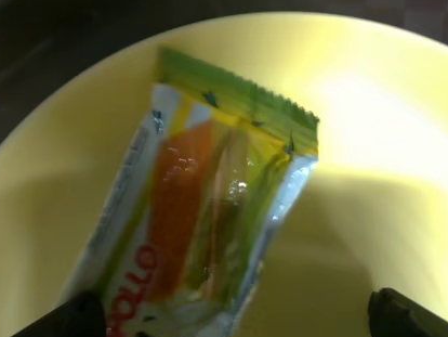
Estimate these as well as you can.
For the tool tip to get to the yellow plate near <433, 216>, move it fifty-nine millimetres right, nineteen millimetres up and eighteen millimetres forward.
